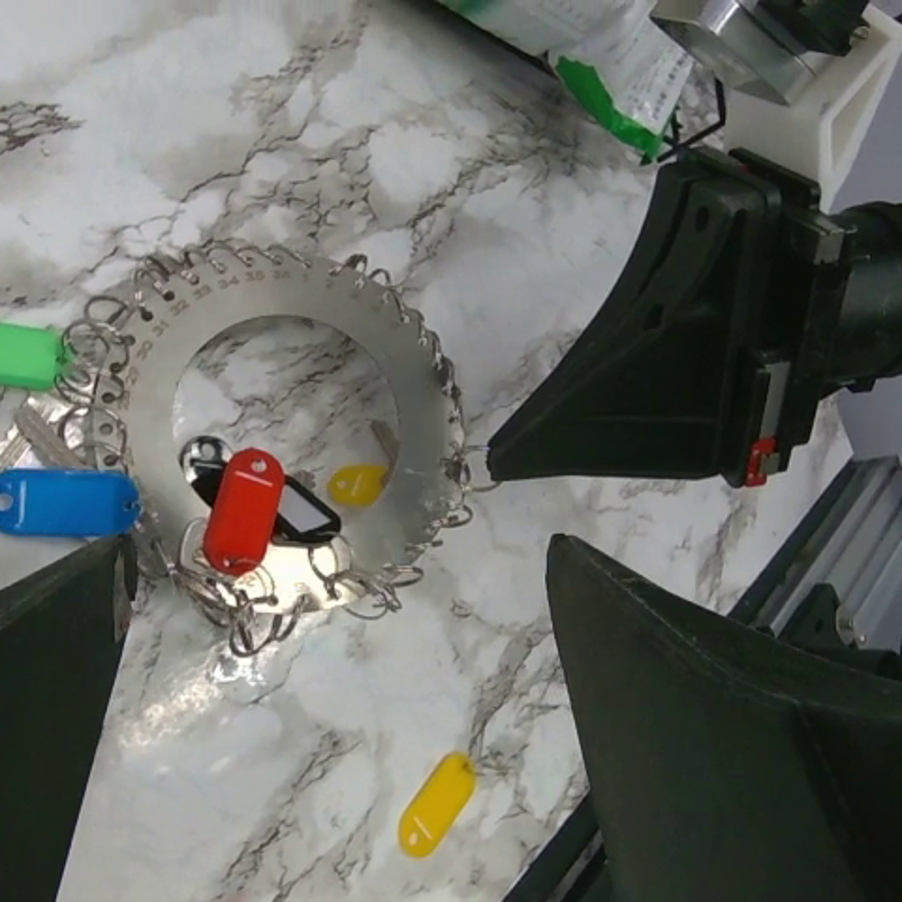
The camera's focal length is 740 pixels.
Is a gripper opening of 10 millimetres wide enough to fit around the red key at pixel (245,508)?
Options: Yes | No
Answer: No
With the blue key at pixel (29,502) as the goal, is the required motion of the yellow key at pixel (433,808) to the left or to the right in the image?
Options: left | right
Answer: left
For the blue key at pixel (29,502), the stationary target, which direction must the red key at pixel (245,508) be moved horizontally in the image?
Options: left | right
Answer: left
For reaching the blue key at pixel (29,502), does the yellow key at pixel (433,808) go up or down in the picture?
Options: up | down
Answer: up
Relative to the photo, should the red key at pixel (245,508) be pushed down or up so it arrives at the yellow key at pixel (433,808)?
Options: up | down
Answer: down
